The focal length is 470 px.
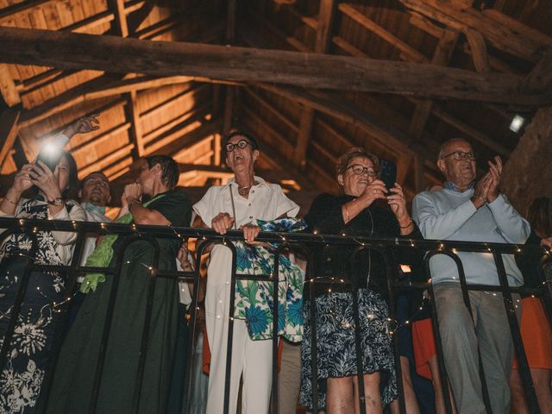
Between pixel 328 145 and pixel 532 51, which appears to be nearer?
pixel 532 51

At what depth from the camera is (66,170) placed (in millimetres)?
2709

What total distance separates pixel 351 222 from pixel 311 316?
0.61 metres

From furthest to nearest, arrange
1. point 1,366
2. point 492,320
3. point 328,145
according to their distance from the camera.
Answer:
point 328,145 → point 492,320 → point 1,366

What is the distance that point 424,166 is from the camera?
6801mm

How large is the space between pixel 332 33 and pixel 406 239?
5002 millimetres

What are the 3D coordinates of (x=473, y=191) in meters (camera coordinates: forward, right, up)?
(2.74, 1.14, 0.09)

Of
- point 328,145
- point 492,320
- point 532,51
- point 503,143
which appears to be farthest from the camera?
point 328,145

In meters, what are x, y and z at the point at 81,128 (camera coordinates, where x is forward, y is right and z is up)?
(2.94, -1.21, 0.49)

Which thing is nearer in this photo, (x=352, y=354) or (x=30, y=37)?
(x=352, y=354)

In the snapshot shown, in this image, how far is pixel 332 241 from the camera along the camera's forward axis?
213 centimetres

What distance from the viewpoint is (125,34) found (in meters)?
6.33

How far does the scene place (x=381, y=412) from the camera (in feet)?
6.30

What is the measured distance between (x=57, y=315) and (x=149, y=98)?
631 centimetres

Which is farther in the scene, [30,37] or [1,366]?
[30,37]

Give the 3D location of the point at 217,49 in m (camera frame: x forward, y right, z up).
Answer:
(4.79, -0.59, 1.60)

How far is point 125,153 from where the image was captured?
847 cm

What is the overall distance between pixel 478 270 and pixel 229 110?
7.39m

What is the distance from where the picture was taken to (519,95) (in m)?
4.66

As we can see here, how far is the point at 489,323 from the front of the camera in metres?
2.24

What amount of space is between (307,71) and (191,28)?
3.28 m

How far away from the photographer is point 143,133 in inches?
336

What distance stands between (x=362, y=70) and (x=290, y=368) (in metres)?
3.45
